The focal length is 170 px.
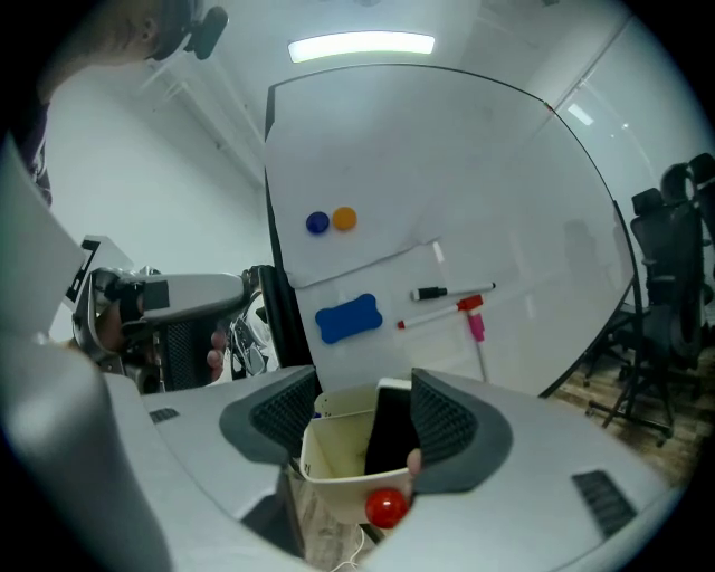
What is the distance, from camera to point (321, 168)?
21.7 cm

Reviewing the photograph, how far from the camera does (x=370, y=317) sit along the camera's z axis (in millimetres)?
182

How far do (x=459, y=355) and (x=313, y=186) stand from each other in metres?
0.30

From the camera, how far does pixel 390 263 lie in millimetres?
198

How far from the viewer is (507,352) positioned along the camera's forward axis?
17.9cm

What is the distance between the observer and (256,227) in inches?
94.22

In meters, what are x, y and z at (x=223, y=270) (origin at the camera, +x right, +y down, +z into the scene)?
(-1.487, -0.160, 1.542)

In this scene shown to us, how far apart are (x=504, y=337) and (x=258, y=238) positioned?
9.794 feet

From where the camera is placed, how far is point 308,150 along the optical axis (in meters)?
0.22

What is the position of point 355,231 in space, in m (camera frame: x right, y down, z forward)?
(-0.006, -0.067, 0.204)

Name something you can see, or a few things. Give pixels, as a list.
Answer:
- box (336, 446)

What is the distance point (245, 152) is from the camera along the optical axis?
5.312 ft

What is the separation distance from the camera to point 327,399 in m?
0.17

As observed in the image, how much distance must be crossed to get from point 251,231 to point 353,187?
8.864 ft

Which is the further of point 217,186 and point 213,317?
point 217,186

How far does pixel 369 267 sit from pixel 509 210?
0.814 ft

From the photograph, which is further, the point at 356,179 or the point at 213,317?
the point at 356,179

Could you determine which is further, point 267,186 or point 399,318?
point 267,186
